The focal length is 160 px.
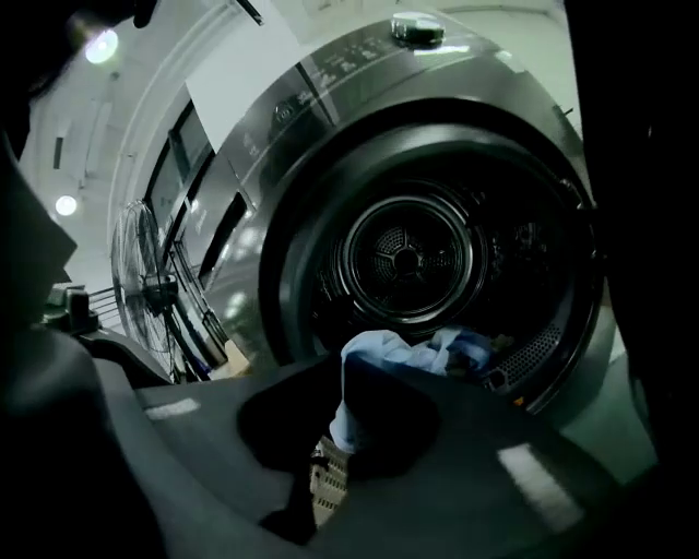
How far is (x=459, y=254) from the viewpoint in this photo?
52.5cm

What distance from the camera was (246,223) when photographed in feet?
0.528

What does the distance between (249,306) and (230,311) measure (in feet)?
0.172

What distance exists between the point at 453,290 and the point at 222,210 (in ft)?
2.234

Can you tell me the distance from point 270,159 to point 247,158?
3.7 centimetres

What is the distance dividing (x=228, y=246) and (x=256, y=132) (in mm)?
138

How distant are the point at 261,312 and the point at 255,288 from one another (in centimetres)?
3.2

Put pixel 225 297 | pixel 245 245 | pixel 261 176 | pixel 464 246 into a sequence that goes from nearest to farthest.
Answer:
pixel 261 176, pixel 245 245, pixel 225 297, pixel 464 246

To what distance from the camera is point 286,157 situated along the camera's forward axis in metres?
0.130

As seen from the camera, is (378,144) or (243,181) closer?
(378,144)

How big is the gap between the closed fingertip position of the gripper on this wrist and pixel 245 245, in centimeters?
15.3

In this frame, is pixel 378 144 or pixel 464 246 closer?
pixel 378 144

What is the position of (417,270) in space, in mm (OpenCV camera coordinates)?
(267, -21, 596)

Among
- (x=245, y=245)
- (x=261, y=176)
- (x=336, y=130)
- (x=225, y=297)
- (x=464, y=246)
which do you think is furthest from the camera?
(x=464, y=246)

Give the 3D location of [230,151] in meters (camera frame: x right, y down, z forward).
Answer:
(-0.143, -0.153, 0.148)

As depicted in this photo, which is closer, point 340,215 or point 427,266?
point 340,215

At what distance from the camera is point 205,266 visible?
0.211 meters

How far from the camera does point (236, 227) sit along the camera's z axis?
167mm

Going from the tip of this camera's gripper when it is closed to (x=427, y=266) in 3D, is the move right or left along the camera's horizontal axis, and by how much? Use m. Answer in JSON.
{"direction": "right", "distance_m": 0.308}

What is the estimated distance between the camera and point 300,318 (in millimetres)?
192

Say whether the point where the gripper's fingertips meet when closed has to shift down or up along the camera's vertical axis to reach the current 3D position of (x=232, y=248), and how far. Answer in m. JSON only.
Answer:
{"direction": "up", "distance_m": 0.087}

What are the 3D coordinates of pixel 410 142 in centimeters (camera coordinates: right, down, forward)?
(5.6, -11.8, 11.7)

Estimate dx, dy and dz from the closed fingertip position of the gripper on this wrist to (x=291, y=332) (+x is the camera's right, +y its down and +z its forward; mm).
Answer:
(-65, 20, 92)

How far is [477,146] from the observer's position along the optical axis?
0.106 m

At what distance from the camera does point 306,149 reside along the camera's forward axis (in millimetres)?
124

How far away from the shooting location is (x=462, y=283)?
0.524 metres

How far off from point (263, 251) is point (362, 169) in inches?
5.03
